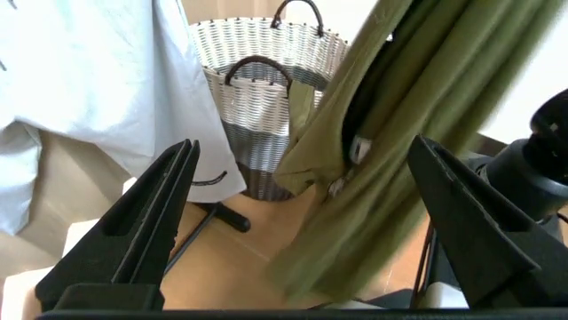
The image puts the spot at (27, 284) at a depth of 73.4cm.
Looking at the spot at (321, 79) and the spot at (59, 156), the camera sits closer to the spot at (59, 156).
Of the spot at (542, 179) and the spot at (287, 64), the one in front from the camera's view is the spot at (542, 179).
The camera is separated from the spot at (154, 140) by 46.7cm.
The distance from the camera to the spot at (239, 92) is 63.7cm.
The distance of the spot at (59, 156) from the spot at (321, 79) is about 69.2cm.
